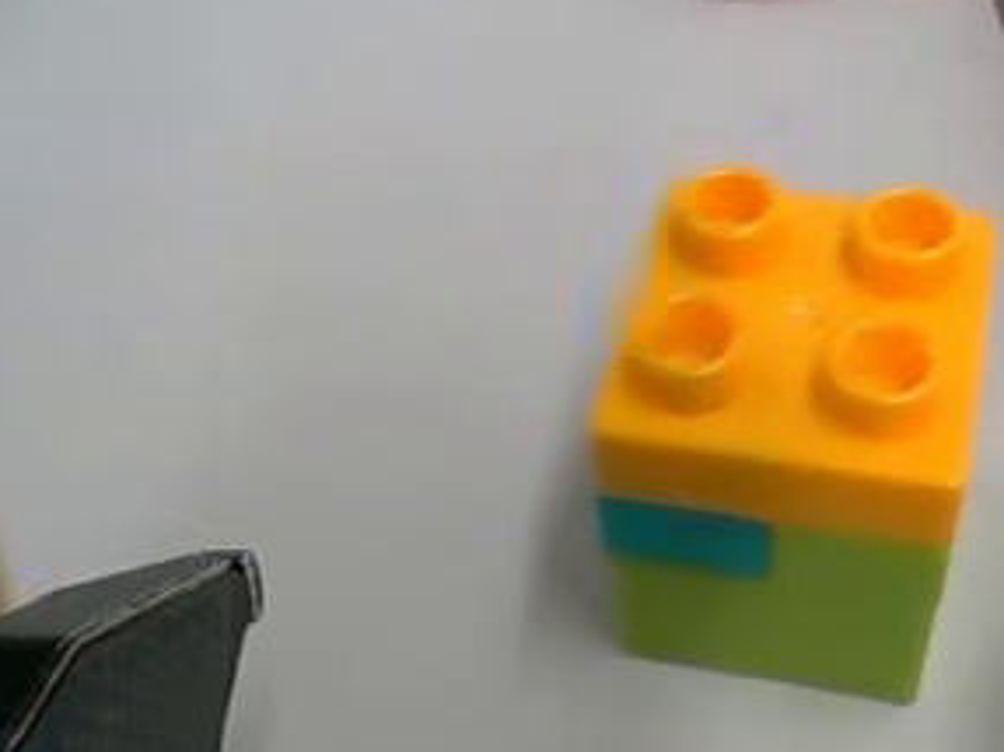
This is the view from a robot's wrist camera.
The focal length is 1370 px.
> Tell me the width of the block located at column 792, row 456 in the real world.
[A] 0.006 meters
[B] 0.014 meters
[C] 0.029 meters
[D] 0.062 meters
C
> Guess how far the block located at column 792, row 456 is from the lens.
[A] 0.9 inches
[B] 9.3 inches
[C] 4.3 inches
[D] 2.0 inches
C
